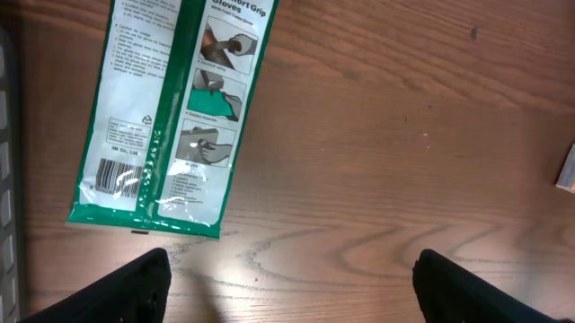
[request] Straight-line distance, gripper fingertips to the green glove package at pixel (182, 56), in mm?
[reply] Approximately 232 mm.
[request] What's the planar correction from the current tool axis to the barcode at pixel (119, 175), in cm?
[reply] 15.6 cm left; 5.6 cm down.
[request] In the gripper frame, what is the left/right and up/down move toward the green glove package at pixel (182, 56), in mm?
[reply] 96 mm left; 42 mm up.
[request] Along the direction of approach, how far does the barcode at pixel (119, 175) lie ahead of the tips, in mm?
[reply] Approximately 162 mm.
